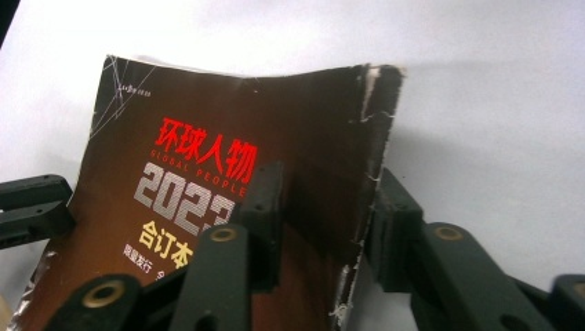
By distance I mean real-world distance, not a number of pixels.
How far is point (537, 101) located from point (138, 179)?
18.8 cm

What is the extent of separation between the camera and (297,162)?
9.8 centimetres

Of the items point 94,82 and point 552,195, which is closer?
point 552,195

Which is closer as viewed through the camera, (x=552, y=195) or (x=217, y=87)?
(x=552, y=195)

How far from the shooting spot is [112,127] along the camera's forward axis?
20.0 cm

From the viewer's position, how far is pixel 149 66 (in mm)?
191

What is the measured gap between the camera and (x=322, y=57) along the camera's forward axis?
135 millimetres

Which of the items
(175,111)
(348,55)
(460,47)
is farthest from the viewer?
(175,111)

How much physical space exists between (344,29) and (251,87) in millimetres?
50

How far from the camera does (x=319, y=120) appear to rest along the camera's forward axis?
0.299 ft

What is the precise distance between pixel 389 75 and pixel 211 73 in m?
0.118

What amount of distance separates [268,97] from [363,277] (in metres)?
0.079

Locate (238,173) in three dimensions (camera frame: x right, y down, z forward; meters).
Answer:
(-0.024, 0.003, 0.132)

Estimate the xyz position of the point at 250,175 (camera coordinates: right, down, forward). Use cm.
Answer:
(-1.7, 0.4, 12.1)

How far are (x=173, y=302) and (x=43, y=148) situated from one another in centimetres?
27.6

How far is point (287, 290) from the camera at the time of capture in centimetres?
9.5

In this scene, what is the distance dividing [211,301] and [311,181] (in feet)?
0.160

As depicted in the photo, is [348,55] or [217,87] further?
[217,87]

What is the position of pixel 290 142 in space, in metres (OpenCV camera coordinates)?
(-0.001, -0.008, 0.104)

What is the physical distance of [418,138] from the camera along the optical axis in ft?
0.354

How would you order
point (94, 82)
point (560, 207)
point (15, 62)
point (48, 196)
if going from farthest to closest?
point (15, 62) > point (94, 82) > point (48, 196) > point (560, 207)

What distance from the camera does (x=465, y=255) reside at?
6.1 centimetres

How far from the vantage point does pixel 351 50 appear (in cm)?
12.9
